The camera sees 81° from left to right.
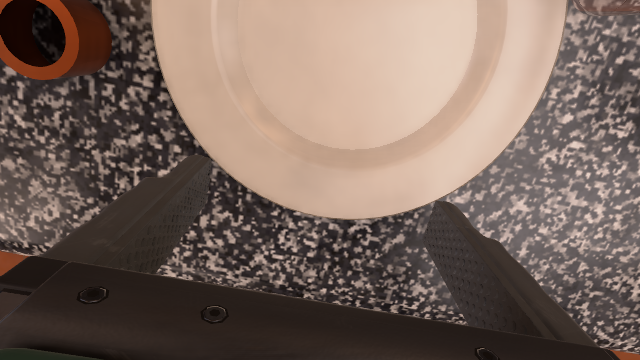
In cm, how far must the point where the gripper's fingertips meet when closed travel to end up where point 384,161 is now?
11.8

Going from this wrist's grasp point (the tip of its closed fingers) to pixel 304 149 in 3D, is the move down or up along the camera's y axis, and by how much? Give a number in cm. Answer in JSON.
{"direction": "up", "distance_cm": 3.4}

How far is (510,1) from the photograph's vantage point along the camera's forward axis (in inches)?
9.88

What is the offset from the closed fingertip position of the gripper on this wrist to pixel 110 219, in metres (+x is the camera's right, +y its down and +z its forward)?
(-0.061, 0.001, -0.078)

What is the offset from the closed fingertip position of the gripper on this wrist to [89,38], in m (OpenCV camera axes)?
(-0.151, -0.103, 0.058)

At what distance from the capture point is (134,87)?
0.281 m

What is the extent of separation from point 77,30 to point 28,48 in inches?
2.48

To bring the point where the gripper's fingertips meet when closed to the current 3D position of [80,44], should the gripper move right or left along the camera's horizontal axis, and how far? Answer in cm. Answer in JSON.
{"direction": "left", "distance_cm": 15.2}

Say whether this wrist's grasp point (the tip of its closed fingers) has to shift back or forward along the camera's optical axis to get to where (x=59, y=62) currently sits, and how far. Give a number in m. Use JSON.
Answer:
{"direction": "forward", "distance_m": 0.051}

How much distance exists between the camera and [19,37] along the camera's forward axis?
25.6cm

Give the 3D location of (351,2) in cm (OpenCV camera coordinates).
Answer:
(2.2, -12.4, 25.9)

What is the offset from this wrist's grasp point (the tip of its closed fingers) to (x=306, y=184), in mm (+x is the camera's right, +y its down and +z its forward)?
(-11, -7, 106)

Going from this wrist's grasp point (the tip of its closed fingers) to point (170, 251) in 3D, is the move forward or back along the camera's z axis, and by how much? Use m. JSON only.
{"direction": "back", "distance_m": 0.048}

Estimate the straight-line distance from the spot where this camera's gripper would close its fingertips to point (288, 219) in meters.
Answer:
0.138

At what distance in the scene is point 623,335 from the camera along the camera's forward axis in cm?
36.5

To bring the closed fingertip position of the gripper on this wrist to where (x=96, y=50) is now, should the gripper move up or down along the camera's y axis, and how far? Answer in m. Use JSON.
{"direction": "up", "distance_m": 0.099}

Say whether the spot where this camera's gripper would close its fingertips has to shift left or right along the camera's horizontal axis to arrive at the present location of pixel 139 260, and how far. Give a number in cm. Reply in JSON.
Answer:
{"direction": "left", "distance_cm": 5.4}

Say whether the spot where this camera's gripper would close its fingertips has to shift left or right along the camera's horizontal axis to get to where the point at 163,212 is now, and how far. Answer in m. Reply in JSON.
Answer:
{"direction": "left", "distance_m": 0.052}

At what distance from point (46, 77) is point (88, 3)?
61mm
